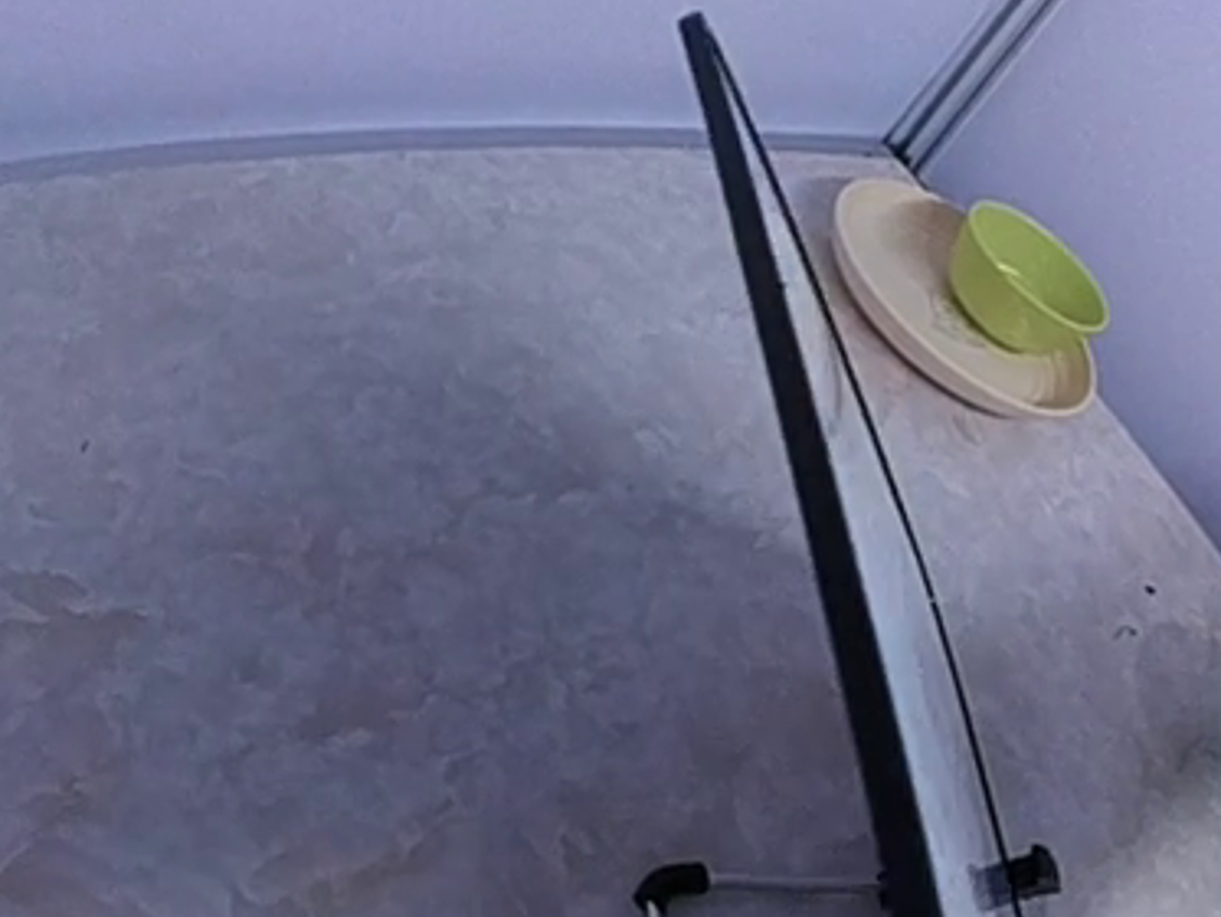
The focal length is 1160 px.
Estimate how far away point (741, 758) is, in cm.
42.6
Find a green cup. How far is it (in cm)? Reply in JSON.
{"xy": [1029, 293], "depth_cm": 72.2}
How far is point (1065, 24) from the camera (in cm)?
75.9
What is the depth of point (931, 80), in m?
0.817
